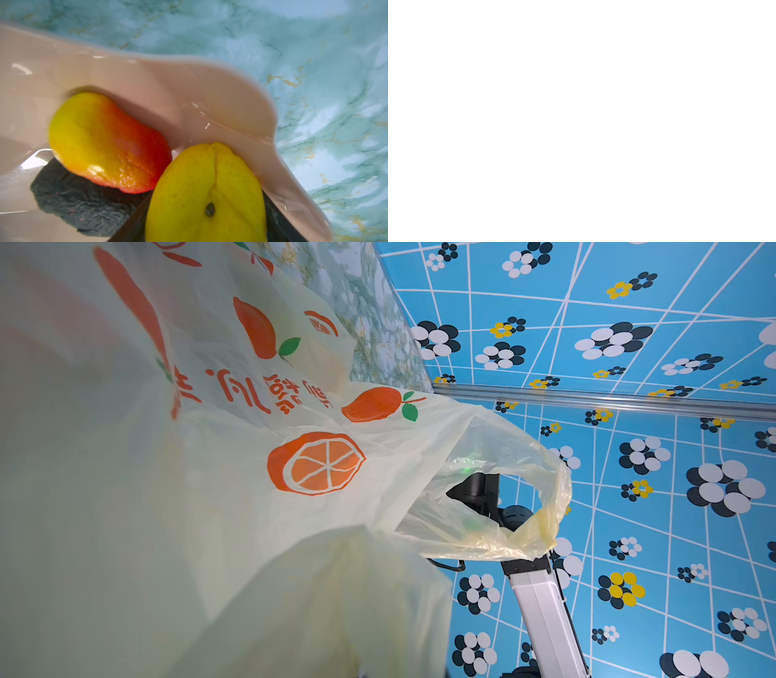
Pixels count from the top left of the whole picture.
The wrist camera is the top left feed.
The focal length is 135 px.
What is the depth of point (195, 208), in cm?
6.2
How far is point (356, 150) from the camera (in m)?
0.134
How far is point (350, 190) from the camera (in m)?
0.159
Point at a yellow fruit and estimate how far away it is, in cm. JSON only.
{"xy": [205, 199], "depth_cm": 6.4}
